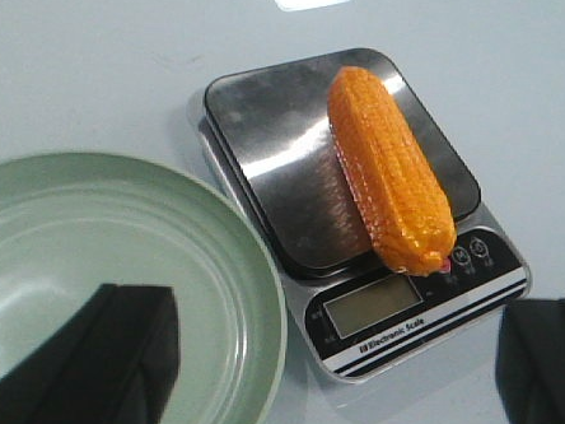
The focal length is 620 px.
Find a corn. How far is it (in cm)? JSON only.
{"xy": [402, 203], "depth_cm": 31.8}
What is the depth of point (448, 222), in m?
0.321
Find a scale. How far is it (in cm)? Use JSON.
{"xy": [365, 317], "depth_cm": 33.4}
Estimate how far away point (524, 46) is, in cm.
55.1
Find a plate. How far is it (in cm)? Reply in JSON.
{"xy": [40, 228], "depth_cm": 33.4}
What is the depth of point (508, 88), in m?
0.513
